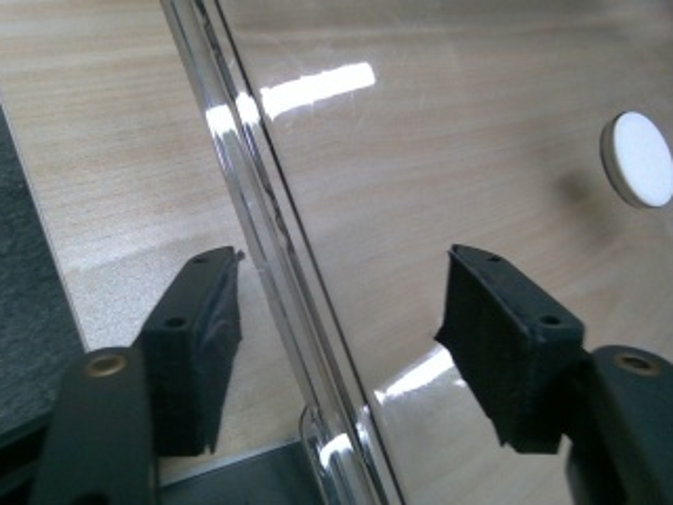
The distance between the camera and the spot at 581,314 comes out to 6in.
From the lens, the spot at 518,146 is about 7in away.
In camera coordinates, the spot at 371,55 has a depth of 7in.
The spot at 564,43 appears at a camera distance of 9in.
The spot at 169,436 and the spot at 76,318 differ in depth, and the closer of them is the spot at 169,436.
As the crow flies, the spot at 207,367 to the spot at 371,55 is 5in.
